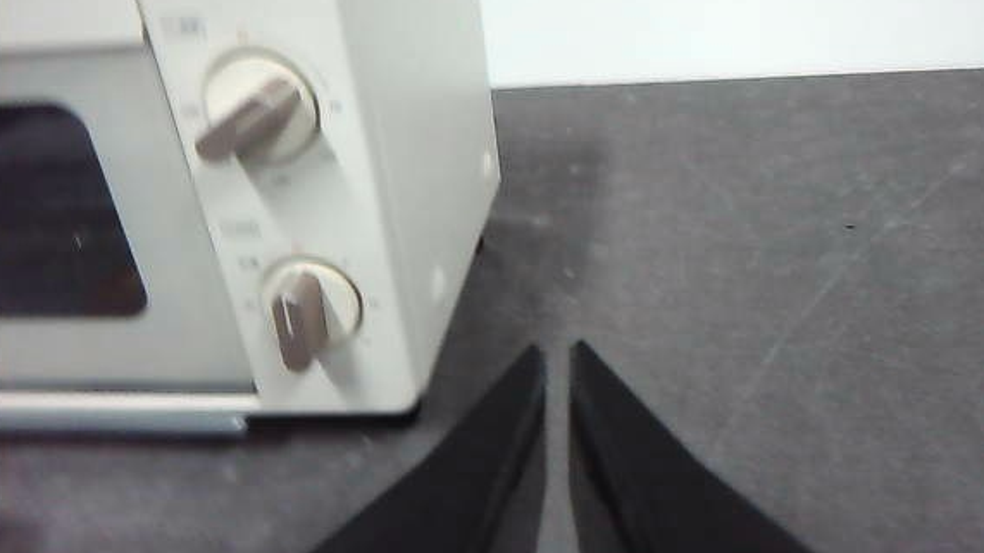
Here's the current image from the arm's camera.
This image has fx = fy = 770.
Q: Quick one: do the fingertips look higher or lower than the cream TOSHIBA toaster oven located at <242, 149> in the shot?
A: lower
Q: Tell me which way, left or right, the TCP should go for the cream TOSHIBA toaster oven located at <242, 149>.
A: left
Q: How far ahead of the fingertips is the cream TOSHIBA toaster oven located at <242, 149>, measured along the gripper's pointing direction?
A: 12.7 centimetres
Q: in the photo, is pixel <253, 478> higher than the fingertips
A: no
